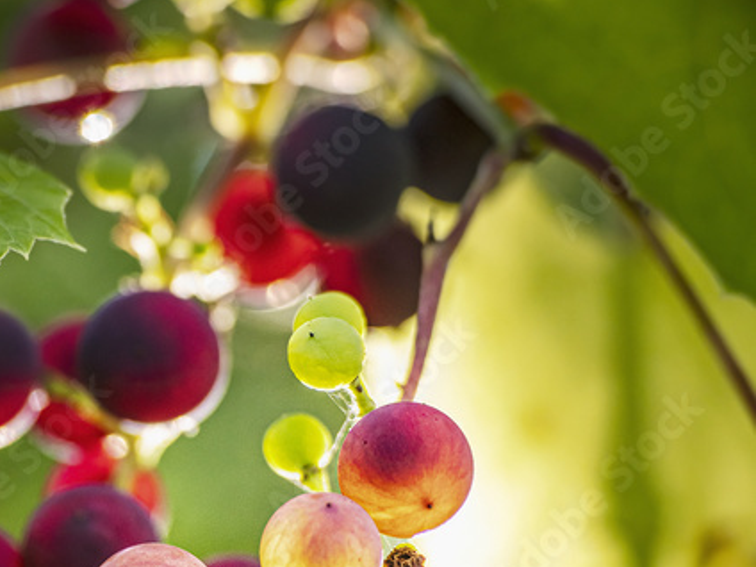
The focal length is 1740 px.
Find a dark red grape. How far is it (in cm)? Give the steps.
Position in the image: (150, 357)
Opposite edges: (79, 345), (221, 371)
Size in pixels = sqrt((221 - 79)^2 + (371 - 345)^2) = 144 px
Real size: about 1.6 cm
Depth = focal length * real size / size in pixels = 1740 * 1.6 / 144 = 19.3 cm
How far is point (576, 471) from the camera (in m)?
0.265
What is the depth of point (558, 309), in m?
0.267
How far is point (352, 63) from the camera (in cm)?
24.3
